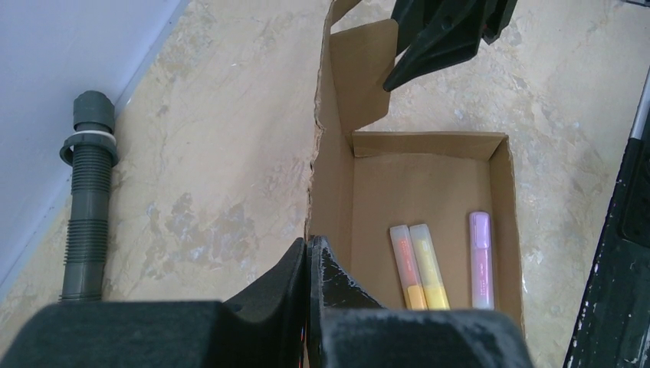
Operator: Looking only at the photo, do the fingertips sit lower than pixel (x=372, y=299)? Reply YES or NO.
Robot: NO.
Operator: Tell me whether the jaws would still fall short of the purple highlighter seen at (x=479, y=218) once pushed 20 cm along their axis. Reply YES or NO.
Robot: NO.
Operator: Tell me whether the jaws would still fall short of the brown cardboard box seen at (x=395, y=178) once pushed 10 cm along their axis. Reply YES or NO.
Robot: YES.
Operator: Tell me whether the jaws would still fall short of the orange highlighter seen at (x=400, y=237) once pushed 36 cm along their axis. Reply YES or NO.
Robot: NO.
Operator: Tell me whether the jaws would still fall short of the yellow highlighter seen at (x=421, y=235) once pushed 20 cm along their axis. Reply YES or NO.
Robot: NO.
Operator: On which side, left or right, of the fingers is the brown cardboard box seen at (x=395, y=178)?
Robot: Right.
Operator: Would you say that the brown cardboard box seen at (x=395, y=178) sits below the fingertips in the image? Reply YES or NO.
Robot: NO.
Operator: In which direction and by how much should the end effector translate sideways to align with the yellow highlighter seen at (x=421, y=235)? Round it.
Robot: 5 in to the right.
